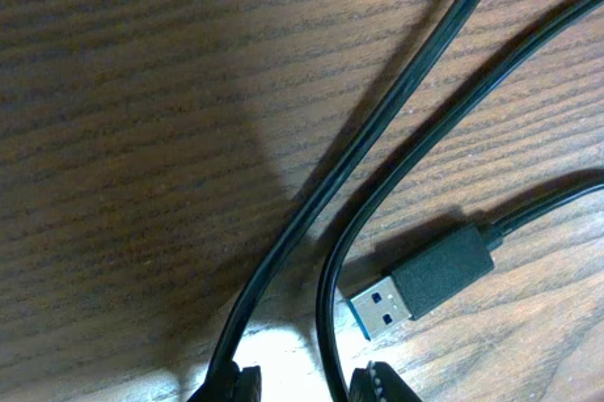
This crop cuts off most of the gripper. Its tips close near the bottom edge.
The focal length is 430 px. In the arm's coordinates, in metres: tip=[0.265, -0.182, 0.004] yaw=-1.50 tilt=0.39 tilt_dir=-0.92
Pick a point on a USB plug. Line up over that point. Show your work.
USB plug: pixel (427, 282)
Going straight down, the gripper lands at: (281, 352)
Offset right in the picture: about 0.036 m
Offset up in the picture: about 0.018 m
Picture right, in the arm's axes = (cos(yaw), sin(yaw)) = (cos(-1.50), sin(-1.50)) = (0.071, -0.997)
Picture up, in the arm's axes = (-sin(yaw), cos(yaw)) = (0.997, 0.071)
Move = offset right * picture right + offset up * picture up = 0.036 * (0.071, -0.997) + 0.018 * (0.997, 0.071) = (0.021, -0.035) m
Target = tip + move = (0.265, -0.182) + (0.021, -0.035) = (0.286, -0.217) m
Length of the move = sqrt(0.021^2 + (-0.035)^2) = 0.041 m
Lined up before the move (within 0.02 m)? 0.041 >= 0.02, so no
